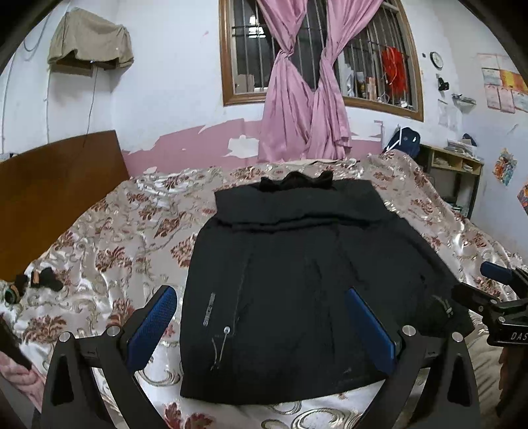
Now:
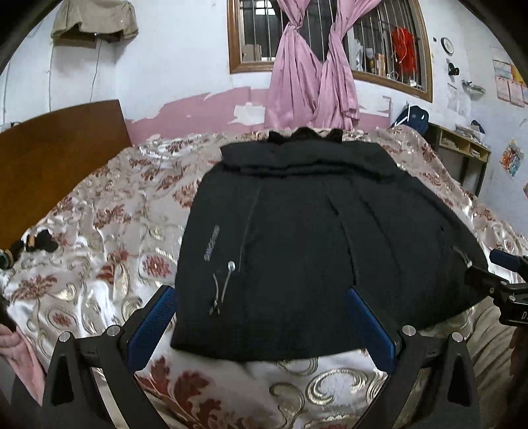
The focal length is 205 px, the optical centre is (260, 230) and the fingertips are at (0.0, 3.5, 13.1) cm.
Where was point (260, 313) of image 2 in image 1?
[252, 364]
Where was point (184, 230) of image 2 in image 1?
[184, 291]
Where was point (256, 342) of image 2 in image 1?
[250, 388]
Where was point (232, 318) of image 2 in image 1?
[229, 373]
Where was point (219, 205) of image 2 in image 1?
[214, 267]
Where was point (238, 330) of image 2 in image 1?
[234, 380]
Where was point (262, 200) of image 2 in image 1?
[253, 260]
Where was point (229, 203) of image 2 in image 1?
[223, 265]
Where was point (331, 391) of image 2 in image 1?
[312, 426]
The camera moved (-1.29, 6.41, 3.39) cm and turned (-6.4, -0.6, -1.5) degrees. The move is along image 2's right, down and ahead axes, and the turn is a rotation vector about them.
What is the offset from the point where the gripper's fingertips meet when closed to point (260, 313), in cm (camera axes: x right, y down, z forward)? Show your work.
Match in image 1: (252, 364)
Lens distortion: too large to triangulate
Depth by eye: about 19.6 cm
Right of the camera: about 0.1 cm
Down from the camera: about 8.4 cm
From the fingertips = (right, down, depth) - fingertips = (0.1, 8.4, 19.6) - (0.0, 3.5, 13.1) = (0.1, 4.9, 6.5) cm
Between the fingers? no
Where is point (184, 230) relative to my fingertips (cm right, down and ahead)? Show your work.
Match in image 1: (184, 291)
Lens distortion: too large to triangulate
Depth by eye: about 30.1 cm
Right of the camera: about -11.7 cm
Down from the camera: about 0.0 cm
From the fingertips = (right, down, depth) - fingertips = (-11.7, 0.0, 30.1) - (0.0, 3.5, 13.1) = (-11.7, -3.5, 17.0) cm
Between the fingers? no
